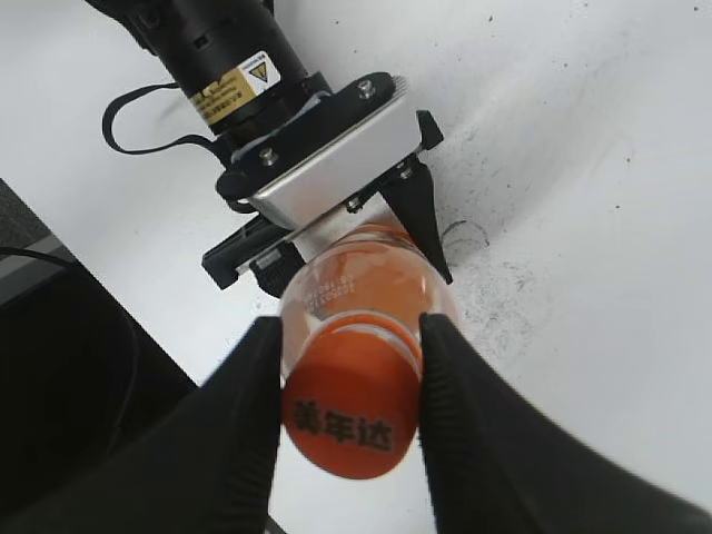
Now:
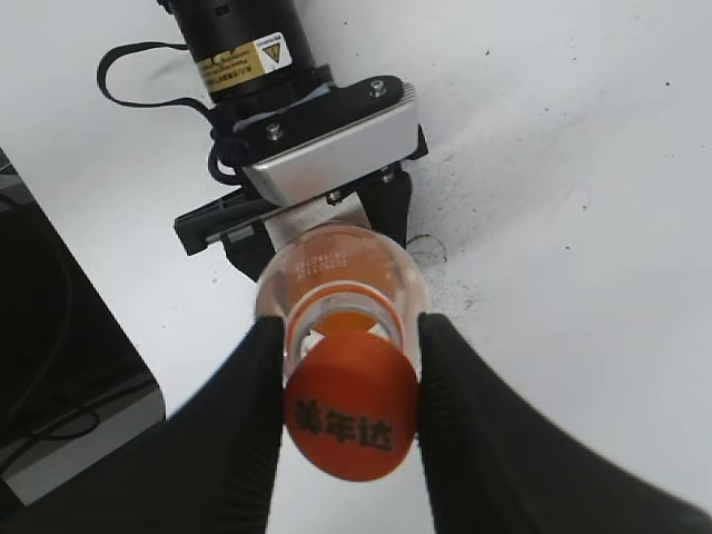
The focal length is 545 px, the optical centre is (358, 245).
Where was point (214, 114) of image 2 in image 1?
[216, 146]
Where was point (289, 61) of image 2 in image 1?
[278, 78]
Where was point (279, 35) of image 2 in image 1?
[263, 53]
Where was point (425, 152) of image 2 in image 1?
[440, 139]
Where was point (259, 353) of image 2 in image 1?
on the gripper
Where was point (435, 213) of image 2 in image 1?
[467, 197]
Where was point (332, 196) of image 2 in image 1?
[351, 204]
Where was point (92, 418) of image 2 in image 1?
hidden
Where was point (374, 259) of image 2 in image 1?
[388, 279]
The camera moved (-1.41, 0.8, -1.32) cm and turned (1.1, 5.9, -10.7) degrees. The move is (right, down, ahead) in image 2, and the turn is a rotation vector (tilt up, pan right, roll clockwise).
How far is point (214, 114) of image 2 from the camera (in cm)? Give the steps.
Same point in image 1: (216, 146)
Lens distortion: small
Without the rotation = (216, 146) rotated by (-1.1, -5.9, 10.7) degrees = (176, 123)
Shift in x = 176 - 214 = -38 px
Pixels from centre = 176 - 358 = -182 px
Depth = (focal length * move right - pixels from centre * move ahead) / shift = (545 * (-1.41) - (-182) * (-1.32)) / (-38) = (-768.45 - 240.24) / (-38) = -1008.69 / (-38) = 26.5 cm
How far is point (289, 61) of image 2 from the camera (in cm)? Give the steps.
Same point in image 1: (278, 78)
Lens distortion: small
Without the rotation = (278, 78) rotated by (-1.1, -5.9, 10.7) degrees = (253, 69)
Shift in x = 253 - 289 = -36 px
Pixels from centre = 253 - 358 = -105 px
Depth = (focal length * move right - pixels from centre * move ahead) / shift = (545 * (-1.41) - (-105) * (-1.32)) / (-36) = (-768.45 - 138.6) / (-36) = -907.05 / (-36) = 25.2 cm
